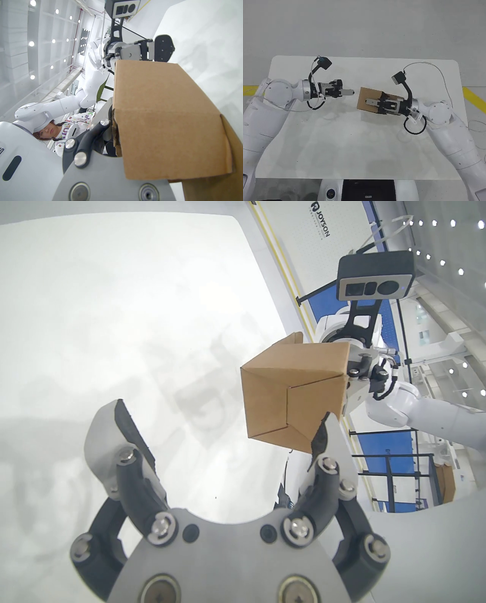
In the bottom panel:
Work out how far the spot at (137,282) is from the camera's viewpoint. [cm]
23.7 centimeters.
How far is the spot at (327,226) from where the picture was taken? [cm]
200.8 centimeters.
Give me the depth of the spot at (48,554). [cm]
13.3 centimeters.
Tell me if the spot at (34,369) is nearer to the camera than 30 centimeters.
Yes.
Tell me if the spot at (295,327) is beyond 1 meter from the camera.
Yes.
